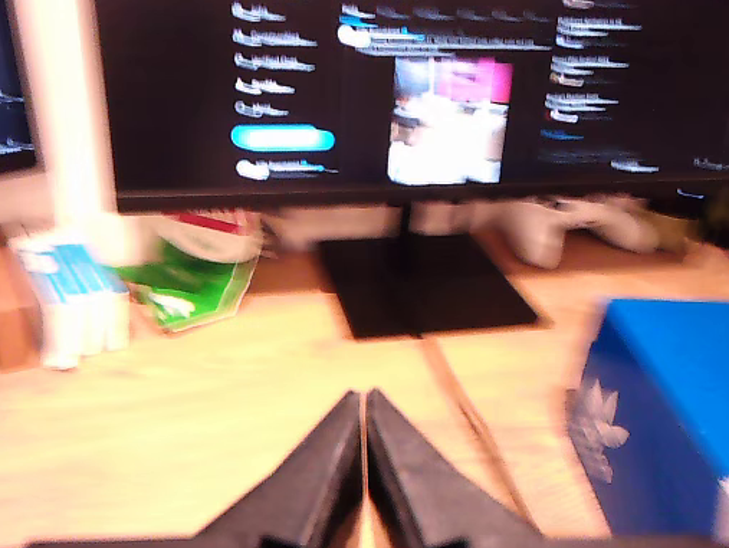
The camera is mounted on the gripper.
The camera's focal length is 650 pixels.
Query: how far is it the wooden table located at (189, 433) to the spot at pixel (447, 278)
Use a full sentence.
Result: As the crow flies, the wooden table located at (189, 433) to the spot at pixel (447, 278) is 30.7 cm.
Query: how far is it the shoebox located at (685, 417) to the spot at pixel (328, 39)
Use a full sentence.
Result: As the crow flies, the shoebox located at (685, 417) to the spot at pixel (328, 39) is 33.8 cm.
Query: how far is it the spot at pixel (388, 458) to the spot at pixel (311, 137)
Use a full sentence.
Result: As the crow flies, the spot at pixel (388, 458) to the spot at pixel (311, 137) is 42.3 cm.
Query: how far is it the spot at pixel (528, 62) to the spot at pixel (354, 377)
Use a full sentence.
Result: As the crow flies, the spot at pixel (528, 62) to the spot at pixel (354, 377) is 28.4 cm.
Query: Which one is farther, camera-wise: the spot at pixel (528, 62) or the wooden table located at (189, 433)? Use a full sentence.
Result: Comparing the spot at pixel (528, 62) with the wooden table located at (189, 433), the object at greater depth is the spot at pixel (528, 62).
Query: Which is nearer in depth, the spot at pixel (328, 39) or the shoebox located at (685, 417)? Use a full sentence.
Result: In the comparison between the spot at pixel (328, 39) and the shoebox located at (685, 417), the closer to the camera is the shoebox located at (685, 417).
